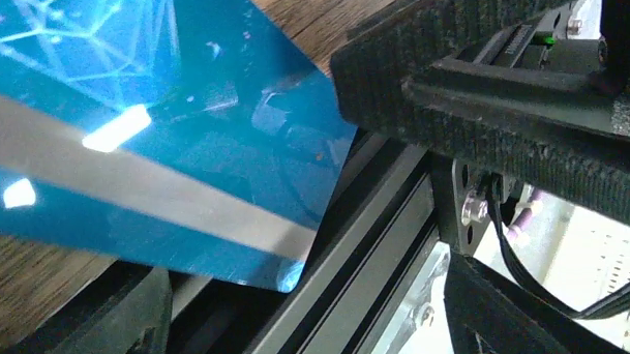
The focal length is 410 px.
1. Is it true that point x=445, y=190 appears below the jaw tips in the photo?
no
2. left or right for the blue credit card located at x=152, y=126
left
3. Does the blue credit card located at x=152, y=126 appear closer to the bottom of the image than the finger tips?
no
